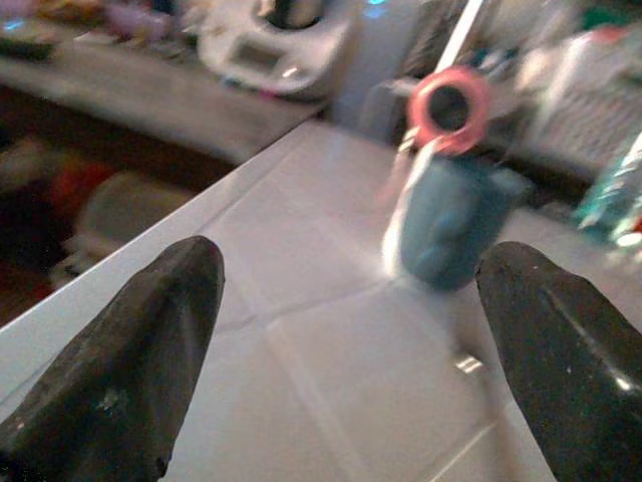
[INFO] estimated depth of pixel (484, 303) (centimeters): 9.9
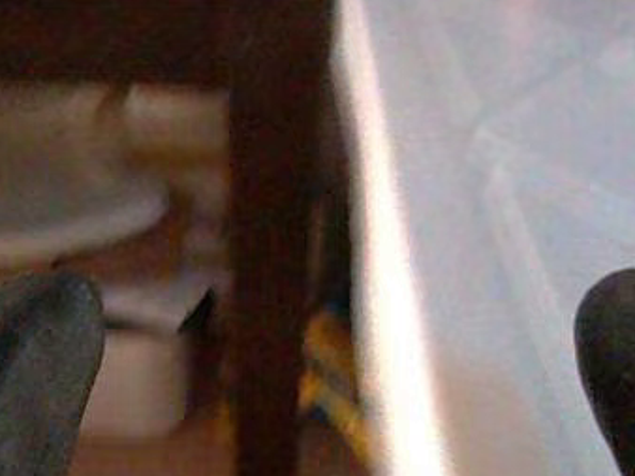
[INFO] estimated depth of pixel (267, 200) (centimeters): 52.0
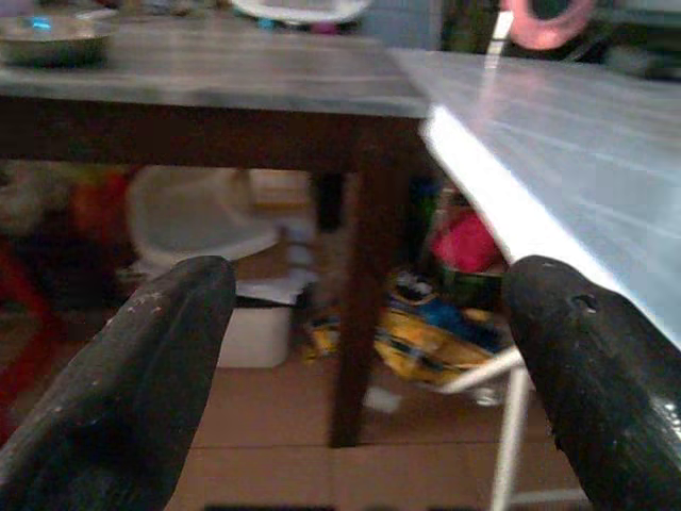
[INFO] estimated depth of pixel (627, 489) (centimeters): 6.0
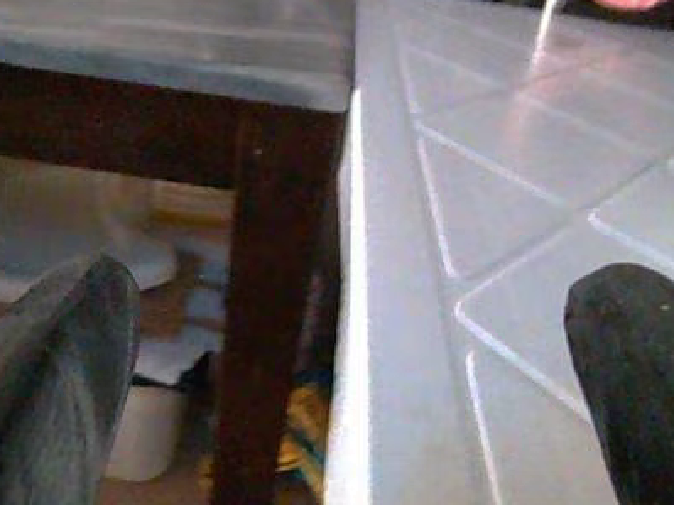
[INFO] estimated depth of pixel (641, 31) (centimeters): 64.4
